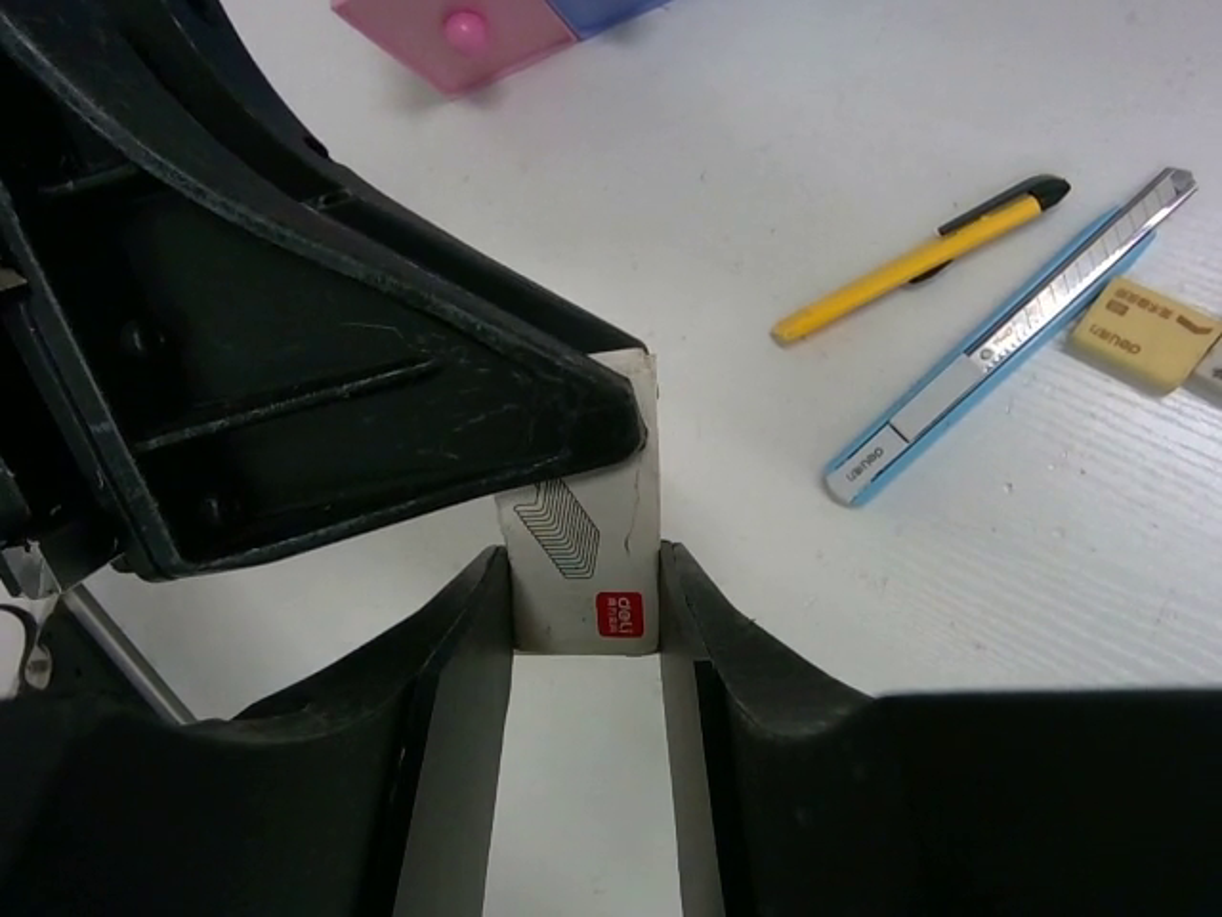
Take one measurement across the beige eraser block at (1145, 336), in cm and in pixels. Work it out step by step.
Real size ≈ 2.5 cm
Edge pixels: (1124, 375), (1168, 297)
Size in pixels = √((1168 − 1124)² + (375 − 297)²) = 90 px
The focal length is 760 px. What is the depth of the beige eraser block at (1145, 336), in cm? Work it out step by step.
Depth = focal length × real size / size in pixels = 760 × 2.5 / 90 = 21.1 cm
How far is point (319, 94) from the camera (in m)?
0.414
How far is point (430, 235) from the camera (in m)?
0.137
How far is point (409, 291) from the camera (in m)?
0.119
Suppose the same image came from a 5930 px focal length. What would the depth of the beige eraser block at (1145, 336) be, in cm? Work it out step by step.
Depth = focal length × real size / size in pixels = 5930 × 2.5 / 90 = 164.7 cm
